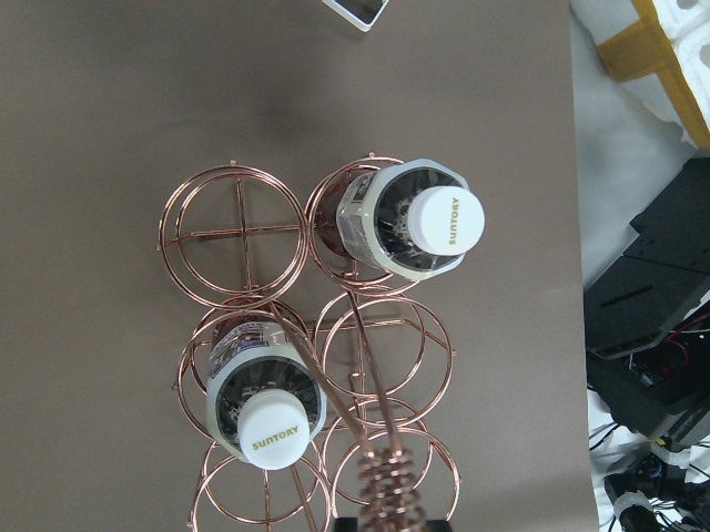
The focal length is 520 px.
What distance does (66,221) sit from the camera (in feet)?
1.307

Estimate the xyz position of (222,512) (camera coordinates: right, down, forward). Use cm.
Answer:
(-11.6, 21.3, 45.1)

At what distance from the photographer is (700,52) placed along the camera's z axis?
436 millimetres

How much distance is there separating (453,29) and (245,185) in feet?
0.683

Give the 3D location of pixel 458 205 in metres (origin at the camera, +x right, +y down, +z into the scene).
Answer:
(0.048, -0.029, 0.239)

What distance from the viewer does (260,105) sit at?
40.4 centimetres

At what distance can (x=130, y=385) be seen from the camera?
42.6 centimetres

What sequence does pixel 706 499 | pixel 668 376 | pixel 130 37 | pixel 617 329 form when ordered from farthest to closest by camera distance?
pixel 706 499 > pixel 668 376 > pixel 617 329 > pixel 130 37

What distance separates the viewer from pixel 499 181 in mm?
440

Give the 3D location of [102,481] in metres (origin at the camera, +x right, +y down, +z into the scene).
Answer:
(-0.214, 0.181, 0.436)

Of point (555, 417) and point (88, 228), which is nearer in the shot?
point (88, 228)

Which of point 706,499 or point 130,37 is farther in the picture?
point 706,499

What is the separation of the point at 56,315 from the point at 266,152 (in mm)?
212

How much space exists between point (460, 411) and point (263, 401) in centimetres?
28.2

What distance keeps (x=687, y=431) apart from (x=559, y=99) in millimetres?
329

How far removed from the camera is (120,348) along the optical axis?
0.420m

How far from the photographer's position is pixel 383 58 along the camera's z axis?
16.15 inches

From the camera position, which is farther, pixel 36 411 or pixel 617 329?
pixel 617 329

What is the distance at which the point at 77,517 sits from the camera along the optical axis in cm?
43.9

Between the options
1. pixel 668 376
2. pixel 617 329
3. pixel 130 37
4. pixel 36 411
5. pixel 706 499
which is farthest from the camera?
pixel 706 499

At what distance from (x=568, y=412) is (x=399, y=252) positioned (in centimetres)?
31.9

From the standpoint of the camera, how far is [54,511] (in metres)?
0.435

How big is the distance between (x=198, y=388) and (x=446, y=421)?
0.222 m
